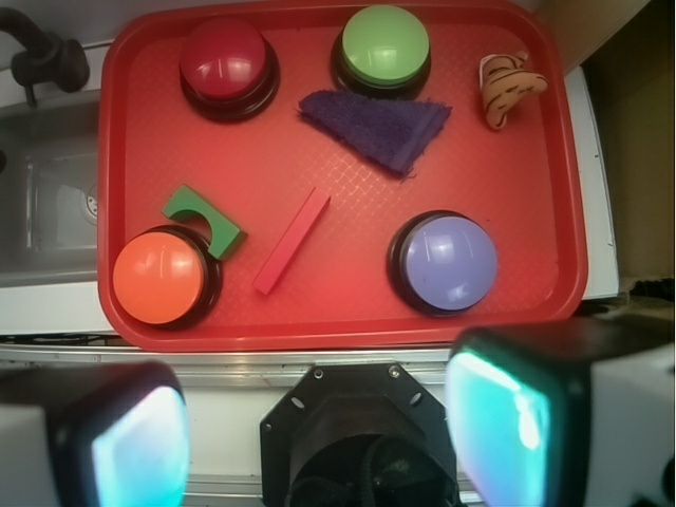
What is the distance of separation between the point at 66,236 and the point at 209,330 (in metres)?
0.15

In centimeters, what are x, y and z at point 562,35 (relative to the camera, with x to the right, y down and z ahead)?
(21.6, -20.0, 28.4)

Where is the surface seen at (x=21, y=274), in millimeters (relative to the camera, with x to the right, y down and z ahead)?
(-265, 14, 288)

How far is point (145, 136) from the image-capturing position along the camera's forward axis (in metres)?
0.30

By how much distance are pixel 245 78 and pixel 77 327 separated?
0.25m

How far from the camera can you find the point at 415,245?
26.2 cm

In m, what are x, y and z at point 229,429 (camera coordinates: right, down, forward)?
(-0.075, 0.140, 0.281)

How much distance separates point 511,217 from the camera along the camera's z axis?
300 millimetres

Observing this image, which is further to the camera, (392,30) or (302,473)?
(392,30)

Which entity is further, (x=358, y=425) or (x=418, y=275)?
(x=418, y=275)

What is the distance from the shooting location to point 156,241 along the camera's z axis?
0.26 metres

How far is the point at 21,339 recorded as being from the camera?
0.29 meters

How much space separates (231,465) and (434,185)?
291 mm

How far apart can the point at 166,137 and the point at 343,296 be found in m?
0.21

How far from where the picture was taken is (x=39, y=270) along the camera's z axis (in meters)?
0.29

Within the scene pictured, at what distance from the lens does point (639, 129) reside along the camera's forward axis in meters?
0.28

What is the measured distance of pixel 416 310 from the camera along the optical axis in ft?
0.95

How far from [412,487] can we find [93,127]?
0.37 meters

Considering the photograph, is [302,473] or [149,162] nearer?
[302,473]

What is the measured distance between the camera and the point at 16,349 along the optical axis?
284 millimetres

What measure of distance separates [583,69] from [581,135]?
0.242 ft
